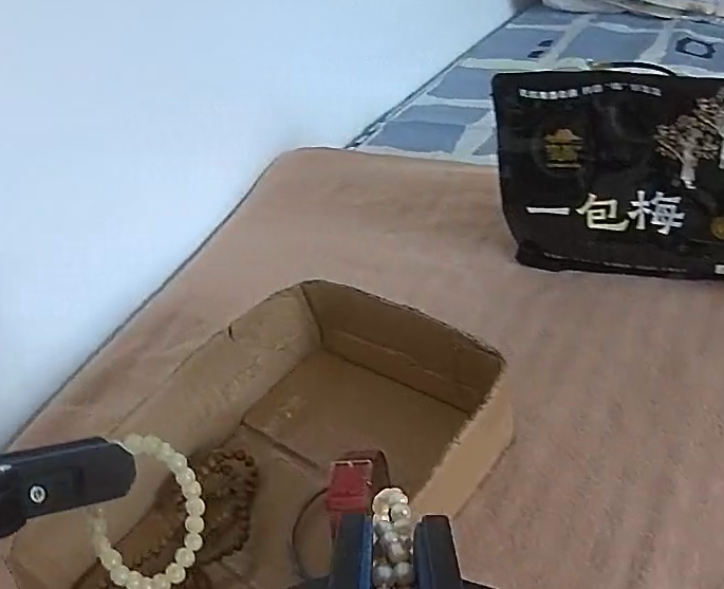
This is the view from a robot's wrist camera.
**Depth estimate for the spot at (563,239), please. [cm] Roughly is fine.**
Roughly 45cm.

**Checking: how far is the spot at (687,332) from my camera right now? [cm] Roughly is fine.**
I'd estimate 39cm.

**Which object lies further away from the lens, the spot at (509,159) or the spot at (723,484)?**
That would be the spot at (509,159).

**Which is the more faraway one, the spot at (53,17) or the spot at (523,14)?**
Probably the spot at (523,14).

